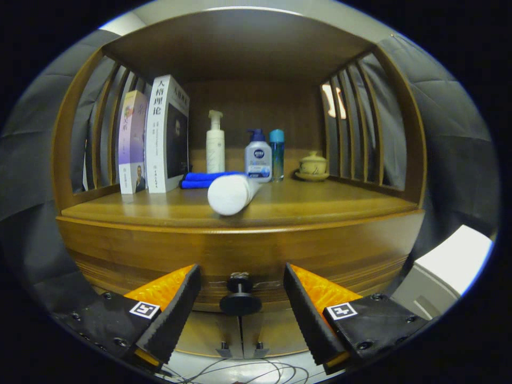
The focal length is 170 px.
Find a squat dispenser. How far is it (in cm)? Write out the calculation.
Position in the image: (258, 162)
Edges: (245, 156), (272, 156)
Size in pixels = 272 - 245 = 27 px
Real size ≈ 6.1 cm
Depth = focal length · real size / size in pixels = 170 · 6.1 / 27 = 38.4 cm
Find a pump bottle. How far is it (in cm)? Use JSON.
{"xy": [214, 143], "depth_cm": 37.3}
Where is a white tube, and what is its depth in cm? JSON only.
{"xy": [232, 194], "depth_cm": 15.0}
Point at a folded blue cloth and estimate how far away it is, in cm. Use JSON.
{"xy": [202, 178], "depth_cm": 32.7}
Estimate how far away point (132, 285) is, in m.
0.16
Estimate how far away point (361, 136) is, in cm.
29.9
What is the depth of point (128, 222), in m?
0.15
